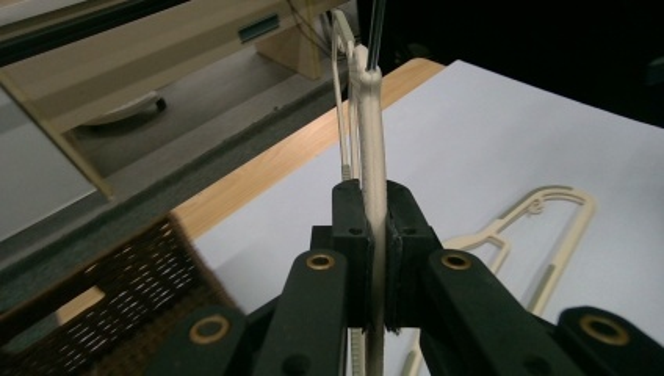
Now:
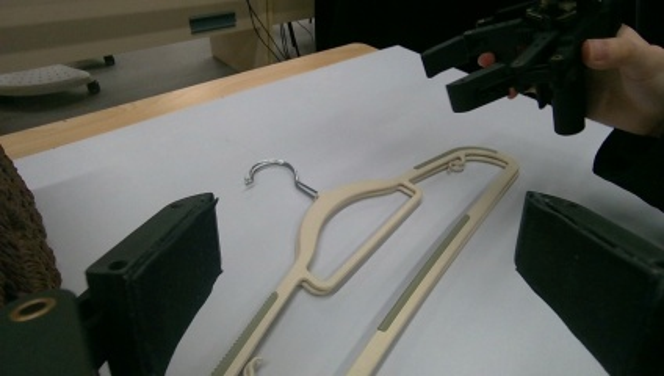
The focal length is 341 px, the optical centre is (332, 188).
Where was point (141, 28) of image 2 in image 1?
[199, 49]
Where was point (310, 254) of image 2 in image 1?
hidden
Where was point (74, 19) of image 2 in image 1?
[145, 55]
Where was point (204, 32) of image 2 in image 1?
[252, 39]
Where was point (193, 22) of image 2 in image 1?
[242, 33]
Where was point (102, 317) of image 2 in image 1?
on the gripper
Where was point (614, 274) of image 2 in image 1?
on the gripper
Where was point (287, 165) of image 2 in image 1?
hidden
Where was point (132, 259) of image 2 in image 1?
on the gripper
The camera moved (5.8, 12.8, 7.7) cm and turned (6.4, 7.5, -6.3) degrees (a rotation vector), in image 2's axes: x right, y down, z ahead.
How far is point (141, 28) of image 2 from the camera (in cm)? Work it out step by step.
Match in image 1: (199, 49)
Lens distortion: small
Without the rotation = (199, 49) rotated by (-6.4, -7.5, 6.3) degrees = (166, 69)
Shift in y = 69 - 28 = 41 px
Pixels from centre = 69 - 188 = -119 px
Depth = (focal length × move down - pixels from centre × move ahead) / shift = (341 × 12.8 - (-119) × 7.7) / 41 = (4364.8 - (-916.3)) / 41 = 5281.1 / 41 = 128.8 cm
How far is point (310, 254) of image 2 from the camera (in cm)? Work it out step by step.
Match in image 1: hidden, so can't triangulate
Estimated depth ≈ 27.5 cm
